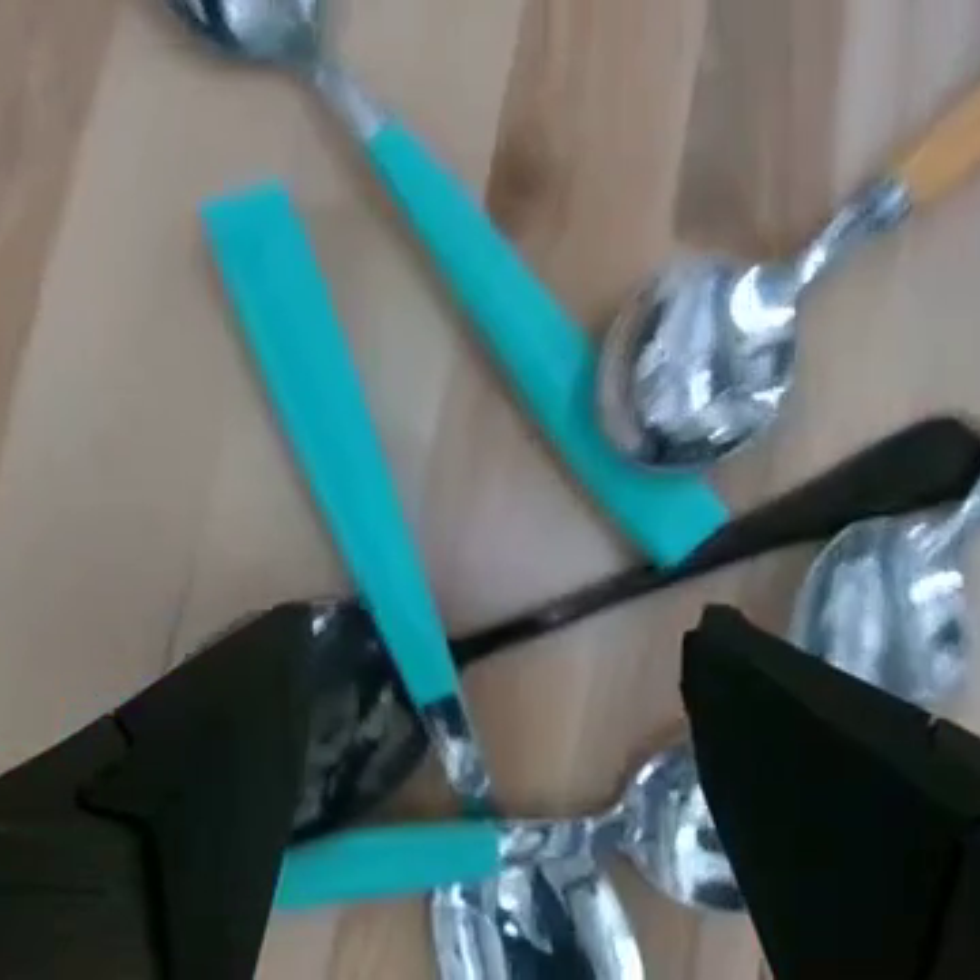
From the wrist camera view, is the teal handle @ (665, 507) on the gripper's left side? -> nope
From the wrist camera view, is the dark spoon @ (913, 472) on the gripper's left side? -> nope
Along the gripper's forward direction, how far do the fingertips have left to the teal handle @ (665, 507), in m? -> Approximately 0.077 m.
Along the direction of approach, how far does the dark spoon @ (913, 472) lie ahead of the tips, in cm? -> It's 9.1 cm.
